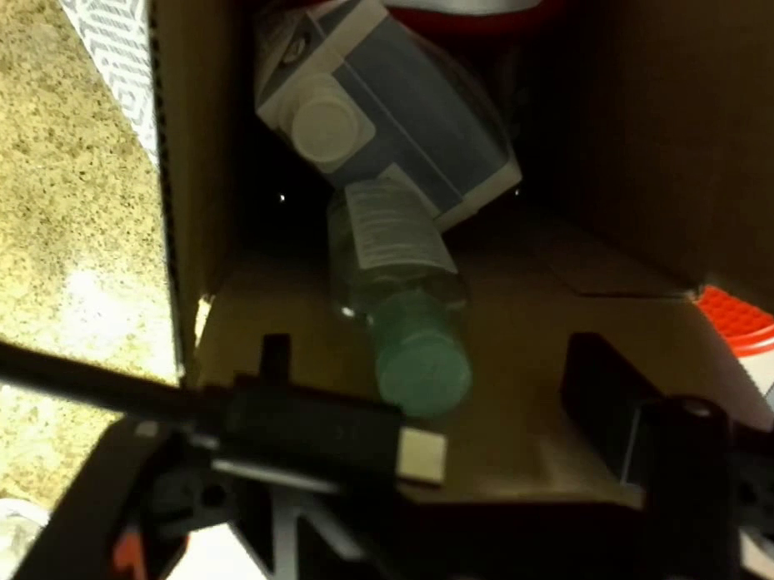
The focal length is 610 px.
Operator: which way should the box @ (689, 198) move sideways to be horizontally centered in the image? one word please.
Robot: left
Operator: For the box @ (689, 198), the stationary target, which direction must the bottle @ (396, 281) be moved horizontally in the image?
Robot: right
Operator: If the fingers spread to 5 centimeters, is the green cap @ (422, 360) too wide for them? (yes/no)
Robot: no
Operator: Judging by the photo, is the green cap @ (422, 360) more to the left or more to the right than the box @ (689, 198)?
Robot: left
